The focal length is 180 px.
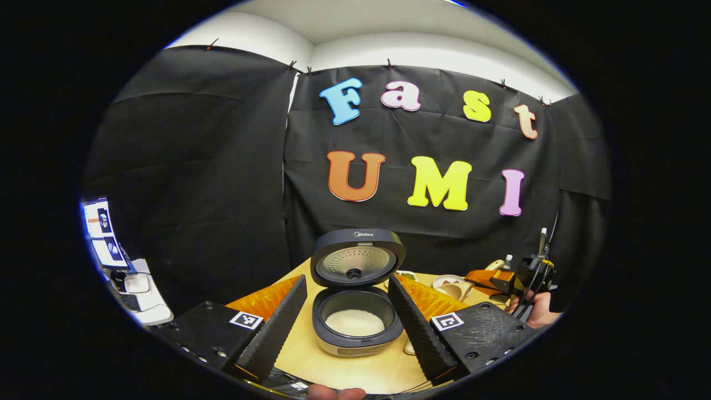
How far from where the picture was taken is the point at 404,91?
730mm

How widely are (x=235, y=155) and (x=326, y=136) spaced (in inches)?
19.16

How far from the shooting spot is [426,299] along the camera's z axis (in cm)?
9.6

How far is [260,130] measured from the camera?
2.457ft

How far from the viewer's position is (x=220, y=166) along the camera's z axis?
608 mm

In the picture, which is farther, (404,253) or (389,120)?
(389,120)

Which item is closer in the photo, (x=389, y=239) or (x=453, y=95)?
(x=389, y=239)

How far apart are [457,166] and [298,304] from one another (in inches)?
34.90

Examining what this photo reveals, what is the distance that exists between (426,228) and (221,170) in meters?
1.031

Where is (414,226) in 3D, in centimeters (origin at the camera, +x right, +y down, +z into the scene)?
(30.3, 13.9, 85.3)

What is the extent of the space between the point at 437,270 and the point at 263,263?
3.252 ft

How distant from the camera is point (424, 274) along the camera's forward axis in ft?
2.320

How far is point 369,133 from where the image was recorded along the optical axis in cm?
83.4

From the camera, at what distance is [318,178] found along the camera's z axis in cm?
92.5

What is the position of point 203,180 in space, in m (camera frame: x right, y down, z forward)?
(-0.644, -0.103, 0.543)

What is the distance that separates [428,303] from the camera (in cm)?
9.2

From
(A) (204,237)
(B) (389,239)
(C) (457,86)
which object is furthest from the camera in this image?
(C) (457,86)
